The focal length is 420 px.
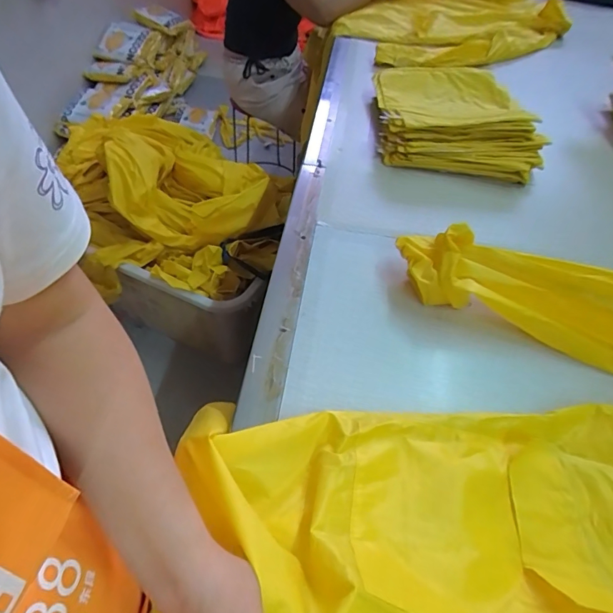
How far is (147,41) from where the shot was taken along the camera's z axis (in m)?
2.037

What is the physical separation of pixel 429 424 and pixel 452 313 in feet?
0.620

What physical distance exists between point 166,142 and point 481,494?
137.7 centimetres

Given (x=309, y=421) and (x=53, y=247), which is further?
(x=309, y=421)

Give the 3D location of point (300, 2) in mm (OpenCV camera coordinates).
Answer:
(-18, -918, 1264)

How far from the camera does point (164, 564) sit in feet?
0.883

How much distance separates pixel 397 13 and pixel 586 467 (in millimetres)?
1371

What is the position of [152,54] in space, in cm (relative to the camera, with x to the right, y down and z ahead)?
(-76.4, -125.0, 207.6)

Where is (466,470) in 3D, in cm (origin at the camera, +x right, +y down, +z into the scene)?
(16.2, 16.7, 42.6)

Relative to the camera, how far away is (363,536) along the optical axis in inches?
14.45

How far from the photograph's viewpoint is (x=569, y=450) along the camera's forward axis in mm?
454

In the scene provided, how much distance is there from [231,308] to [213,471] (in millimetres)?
752

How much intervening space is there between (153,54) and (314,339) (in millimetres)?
2148

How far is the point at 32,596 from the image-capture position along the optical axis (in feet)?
0.805

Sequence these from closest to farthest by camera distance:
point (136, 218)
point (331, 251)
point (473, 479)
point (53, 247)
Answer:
point (53, 247), point (473, 479), point (331, 251), point (136, 218)

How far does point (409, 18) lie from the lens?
1267mm

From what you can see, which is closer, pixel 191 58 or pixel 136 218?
pixel 136 218

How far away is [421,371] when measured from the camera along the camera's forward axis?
1.740ft

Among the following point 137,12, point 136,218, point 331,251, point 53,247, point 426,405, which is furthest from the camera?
point 137,12

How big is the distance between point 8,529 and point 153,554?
0.107 m

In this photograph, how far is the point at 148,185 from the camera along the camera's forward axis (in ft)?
3.587

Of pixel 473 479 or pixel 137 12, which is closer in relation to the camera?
pixel 473 479

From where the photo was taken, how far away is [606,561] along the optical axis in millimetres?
383
